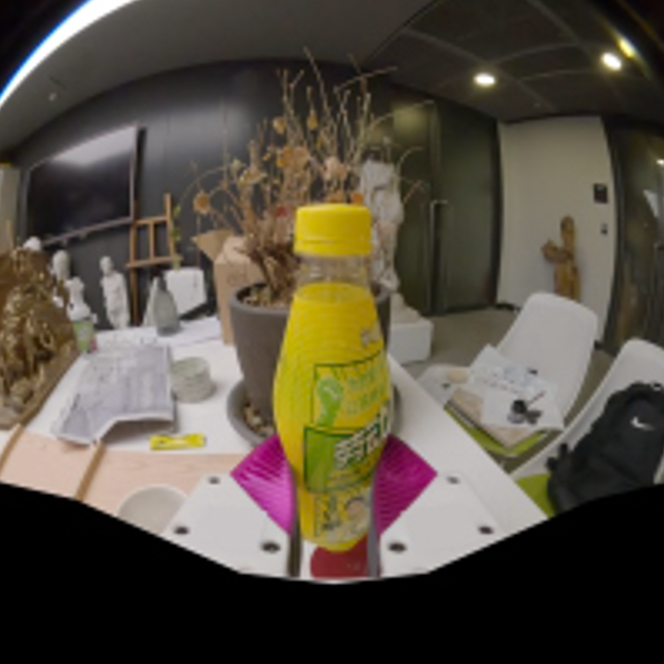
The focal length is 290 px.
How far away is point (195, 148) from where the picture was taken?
5.988 ft

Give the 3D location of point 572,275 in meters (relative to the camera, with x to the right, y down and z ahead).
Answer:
(2.453, -0.545, 2.158)

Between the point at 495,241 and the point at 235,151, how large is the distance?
10.330 ft

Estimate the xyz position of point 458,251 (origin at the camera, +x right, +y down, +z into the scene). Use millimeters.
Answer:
(1460, -910, 3047)

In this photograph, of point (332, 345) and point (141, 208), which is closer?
point (332, 345)

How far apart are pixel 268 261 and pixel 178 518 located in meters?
0.358

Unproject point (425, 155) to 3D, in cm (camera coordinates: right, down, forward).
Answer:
(97.8, -183.6, 252.6)

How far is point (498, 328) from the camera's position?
286.4 centimetres

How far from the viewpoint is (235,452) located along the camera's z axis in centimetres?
37.3

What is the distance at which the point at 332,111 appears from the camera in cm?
205.6

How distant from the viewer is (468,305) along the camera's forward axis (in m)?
3.352

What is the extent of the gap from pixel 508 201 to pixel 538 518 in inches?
156.09

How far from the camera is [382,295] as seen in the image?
39.3 cm

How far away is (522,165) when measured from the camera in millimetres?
2610

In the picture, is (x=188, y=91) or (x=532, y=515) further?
(x=188, y=91)

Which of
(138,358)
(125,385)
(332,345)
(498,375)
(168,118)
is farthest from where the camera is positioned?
(168,118)

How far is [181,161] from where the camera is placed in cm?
183.2

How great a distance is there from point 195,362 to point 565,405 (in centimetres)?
113.4

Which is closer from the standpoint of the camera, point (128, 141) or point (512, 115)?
point (128, 141)

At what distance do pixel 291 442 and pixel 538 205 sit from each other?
384.8 centimetres

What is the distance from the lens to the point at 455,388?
99.2 centimetres

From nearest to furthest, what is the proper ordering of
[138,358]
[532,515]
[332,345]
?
[332,345] → [532,515] → [138,358]

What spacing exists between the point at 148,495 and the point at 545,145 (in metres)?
4.078
